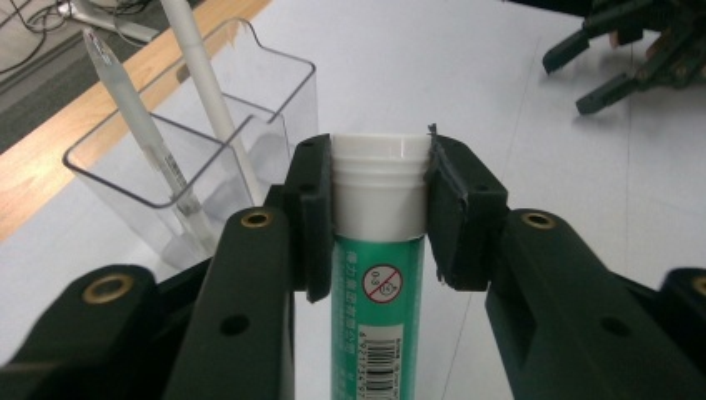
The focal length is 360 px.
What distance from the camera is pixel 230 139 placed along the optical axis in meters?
0.17

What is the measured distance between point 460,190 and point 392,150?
0.02 meters

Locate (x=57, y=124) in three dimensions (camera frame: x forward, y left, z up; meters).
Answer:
(0.332, 0.274, 0.070)

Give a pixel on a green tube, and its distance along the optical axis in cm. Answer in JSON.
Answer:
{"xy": [378, 319], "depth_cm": 10.1}

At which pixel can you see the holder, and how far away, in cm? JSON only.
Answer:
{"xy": [275, 85], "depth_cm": 24.3}

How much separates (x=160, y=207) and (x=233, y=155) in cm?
4.3

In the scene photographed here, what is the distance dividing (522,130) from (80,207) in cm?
35.6

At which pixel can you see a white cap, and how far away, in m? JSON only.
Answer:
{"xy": [380, 187], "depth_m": 0.097}

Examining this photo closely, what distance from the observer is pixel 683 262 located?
0.810ft

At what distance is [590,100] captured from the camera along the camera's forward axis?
301 millimetres

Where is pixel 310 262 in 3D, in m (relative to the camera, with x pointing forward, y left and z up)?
(0.083, 0.010, -0.014)

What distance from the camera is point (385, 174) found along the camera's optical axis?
9.7 cm

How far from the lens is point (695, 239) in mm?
257

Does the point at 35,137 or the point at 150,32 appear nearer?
the point at 35,137

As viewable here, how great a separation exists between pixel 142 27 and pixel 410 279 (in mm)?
1741

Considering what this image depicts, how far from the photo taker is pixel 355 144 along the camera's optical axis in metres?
0.10

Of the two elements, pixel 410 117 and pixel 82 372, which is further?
pixel 410 117

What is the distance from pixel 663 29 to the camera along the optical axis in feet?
1.02

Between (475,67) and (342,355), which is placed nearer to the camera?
(342,355)

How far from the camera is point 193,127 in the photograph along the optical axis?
8.84 inches
